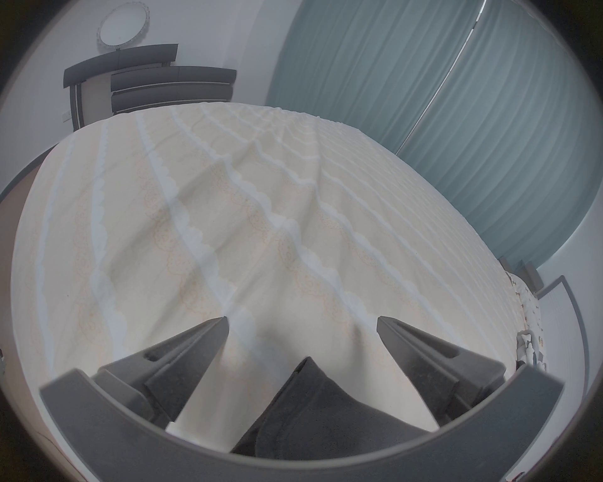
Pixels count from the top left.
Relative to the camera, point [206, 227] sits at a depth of 126 mm.
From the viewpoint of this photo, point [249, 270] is 118 mm away.
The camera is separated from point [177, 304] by 84 mm.
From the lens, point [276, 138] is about 298 mm away.
